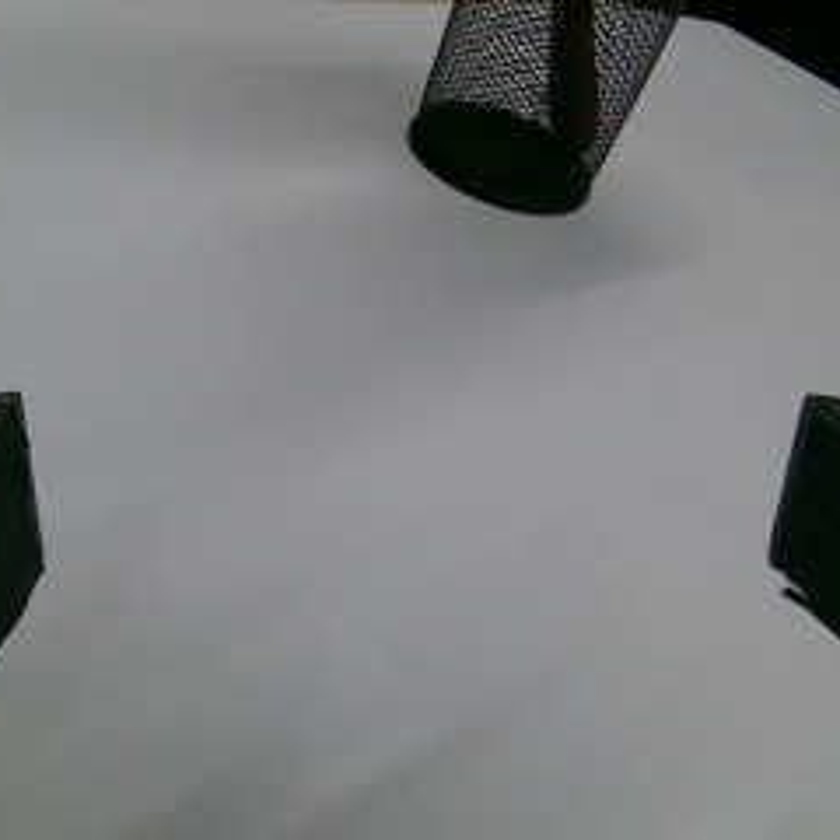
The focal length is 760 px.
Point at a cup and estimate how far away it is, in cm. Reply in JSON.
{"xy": [533, 89], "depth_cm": 27.4}
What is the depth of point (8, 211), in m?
0.224
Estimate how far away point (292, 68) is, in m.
0.347
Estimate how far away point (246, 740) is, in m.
0.139
